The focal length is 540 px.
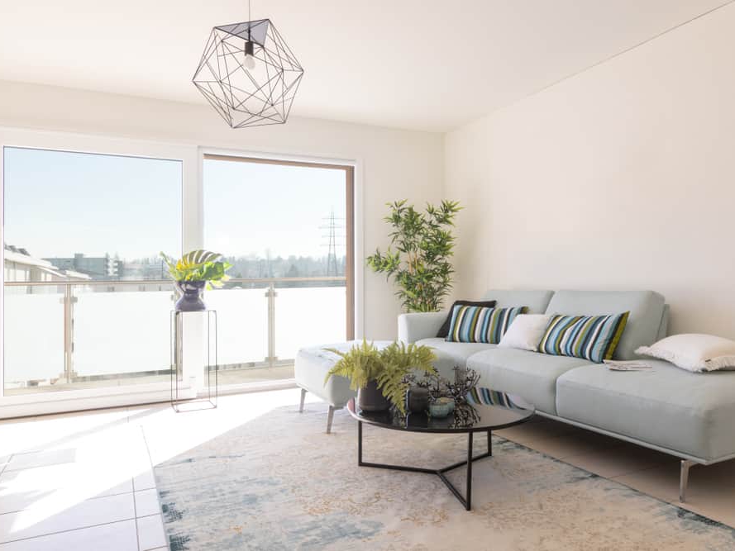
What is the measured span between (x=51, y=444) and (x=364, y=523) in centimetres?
229

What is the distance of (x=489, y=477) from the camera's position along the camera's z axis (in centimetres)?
266

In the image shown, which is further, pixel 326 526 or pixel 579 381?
pixel 579 381

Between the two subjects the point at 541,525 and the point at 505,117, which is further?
the point at 505,117

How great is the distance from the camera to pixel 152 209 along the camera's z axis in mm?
4631

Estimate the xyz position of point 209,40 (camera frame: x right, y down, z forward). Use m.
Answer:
(-1.00, -1.50, 3.43)

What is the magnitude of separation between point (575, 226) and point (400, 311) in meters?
2.09

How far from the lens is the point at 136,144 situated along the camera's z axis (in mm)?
4527

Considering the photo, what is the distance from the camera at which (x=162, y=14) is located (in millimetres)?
3163

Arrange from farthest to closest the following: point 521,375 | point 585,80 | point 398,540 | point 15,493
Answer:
point 585,80 > point 521,375 > point 15,493 > point 398,540

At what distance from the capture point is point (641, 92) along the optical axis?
3663 mm

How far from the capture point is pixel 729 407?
2.28 meters

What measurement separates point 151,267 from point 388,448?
8.86ft

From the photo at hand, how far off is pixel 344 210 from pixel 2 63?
305cm

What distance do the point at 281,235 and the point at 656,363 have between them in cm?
375

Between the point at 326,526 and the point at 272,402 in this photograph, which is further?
the point at 272,402

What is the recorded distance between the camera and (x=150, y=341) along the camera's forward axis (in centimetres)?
462

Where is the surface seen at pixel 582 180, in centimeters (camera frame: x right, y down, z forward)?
(169, -75, 417)

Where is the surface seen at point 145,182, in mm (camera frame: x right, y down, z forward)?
(-1893, -789, 4612)

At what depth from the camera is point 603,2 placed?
306 cm

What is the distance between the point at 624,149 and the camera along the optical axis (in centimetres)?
381

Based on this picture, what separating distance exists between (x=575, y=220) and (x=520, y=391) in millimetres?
1657

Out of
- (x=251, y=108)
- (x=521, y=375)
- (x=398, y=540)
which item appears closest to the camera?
(x=398, y=540)
